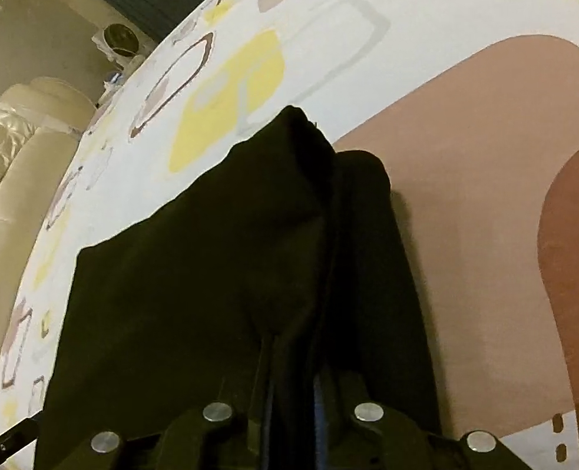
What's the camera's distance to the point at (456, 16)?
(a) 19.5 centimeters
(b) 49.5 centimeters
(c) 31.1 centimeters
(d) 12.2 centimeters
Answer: a
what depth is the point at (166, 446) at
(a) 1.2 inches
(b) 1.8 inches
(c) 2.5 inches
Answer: c
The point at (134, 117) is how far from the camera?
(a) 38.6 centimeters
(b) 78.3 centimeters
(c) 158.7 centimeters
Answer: b
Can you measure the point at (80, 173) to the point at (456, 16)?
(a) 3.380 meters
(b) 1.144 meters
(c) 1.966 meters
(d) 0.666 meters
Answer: b
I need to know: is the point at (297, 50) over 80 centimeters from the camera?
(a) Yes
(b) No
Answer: b
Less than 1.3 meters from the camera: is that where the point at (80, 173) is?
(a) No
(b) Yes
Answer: b
